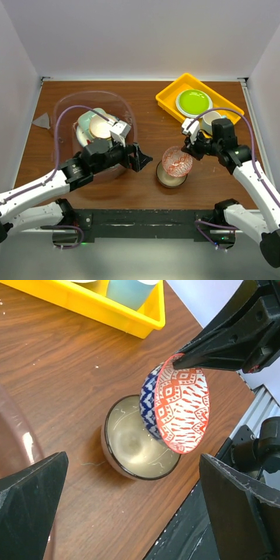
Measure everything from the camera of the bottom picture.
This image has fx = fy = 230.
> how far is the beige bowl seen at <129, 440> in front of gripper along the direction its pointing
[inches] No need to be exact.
6
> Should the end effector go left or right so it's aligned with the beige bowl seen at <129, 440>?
left
